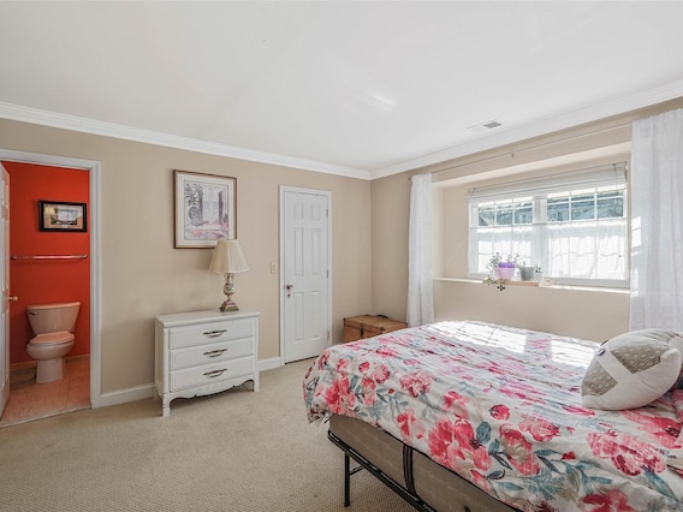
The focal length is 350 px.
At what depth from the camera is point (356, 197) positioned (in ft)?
16.0

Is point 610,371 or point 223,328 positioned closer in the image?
point 610,371

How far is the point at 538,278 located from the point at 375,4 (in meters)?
2.96

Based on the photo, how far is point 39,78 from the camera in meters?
2.34

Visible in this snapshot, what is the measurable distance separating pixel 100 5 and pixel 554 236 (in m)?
3.86

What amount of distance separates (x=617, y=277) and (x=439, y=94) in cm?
227

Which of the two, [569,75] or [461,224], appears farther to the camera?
[461,224]

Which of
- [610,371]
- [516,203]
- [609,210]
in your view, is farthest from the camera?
[516,203]

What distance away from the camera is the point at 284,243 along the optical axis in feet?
13.9

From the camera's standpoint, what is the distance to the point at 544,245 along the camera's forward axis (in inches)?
140

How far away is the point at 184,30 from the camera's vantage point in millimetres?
1827

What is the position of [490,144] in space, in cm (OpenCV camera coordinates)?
(147, -109, 344)

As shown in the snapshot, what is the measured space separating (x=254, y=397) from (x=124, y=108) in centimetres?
268

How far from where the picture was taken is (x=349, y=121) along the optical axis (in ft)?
9.98

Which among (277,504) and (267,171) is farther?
(267,171)

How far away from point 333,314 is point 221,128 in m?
2.60

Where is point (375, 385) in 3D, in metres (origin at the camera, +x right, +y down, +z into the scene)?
(0.18, 0.66, 1.79)

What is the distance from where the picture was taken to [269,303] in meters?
4.13

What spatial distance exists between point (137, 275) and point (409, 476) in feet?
9.59

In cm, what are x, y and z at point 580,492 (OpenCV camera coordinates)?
(71, 70, 102)

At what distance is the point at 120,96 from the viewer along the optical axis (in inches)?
102

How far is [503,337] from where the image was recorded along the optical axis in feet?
7.96

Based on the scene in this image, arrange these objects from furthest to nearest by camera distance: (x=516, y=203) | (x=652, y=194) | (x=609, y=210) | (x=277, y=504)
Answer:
(x=516, y=203) → (x=609, y=210) → (x=652, y=194) → (x=277, y=504)
